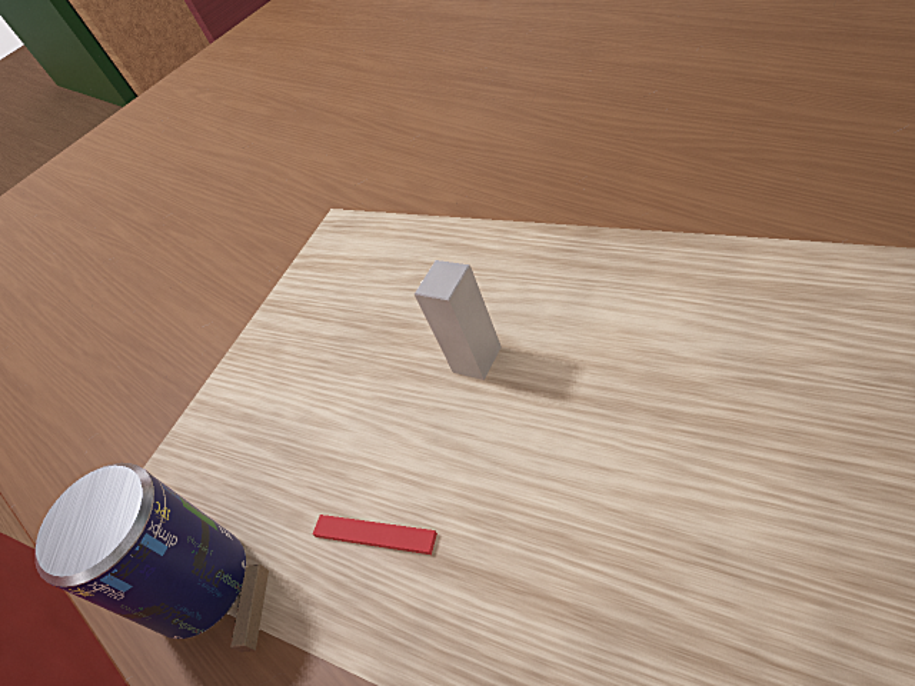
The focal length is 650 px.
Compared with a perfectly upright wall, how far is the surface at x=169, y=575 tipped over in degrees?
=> 0
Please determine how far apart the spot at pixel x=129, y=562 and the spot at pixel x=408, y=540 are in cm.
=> 16.1
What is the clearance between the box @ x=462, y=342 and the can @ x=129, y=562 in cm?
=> 19.4
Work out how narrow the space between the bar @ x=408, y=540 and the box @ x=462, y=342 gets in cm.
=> 12.1
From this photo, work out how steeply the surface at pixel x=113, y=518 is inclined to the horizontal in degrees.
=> 0
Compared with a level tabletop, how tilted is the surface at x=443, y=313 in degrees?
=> 90
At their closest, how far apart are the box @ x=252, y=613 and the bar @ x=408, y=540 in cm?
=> 3.7
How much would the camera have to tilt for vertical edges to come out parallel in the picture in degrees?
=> 48
